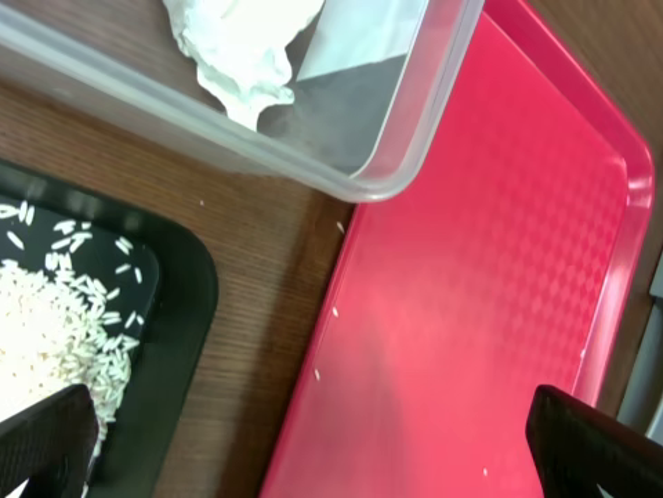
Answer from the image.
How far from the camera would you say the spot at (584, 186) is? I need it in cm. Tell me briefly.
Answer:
The spot at (584, 186) lies at roughly 35.6 centimetres from the camera.
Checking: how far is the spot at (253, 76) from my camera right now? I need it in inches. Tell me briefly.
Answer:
The spot at (253, 76) appears at a camera distance of 6.5 inches.
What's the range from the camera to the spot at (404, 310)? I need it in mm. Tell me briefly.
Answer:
From the lens, the spot at (404, 310) is about 260 millimetres away.
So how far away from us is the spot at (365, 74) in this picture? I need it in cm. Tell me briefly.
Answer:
The spot at (365, 74) appears at a camera distance of 14.8 centimetres.
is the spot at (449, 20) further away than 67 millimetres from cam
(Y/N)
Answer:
Y
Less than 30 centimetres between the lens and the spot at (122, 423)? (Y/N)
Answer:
Y
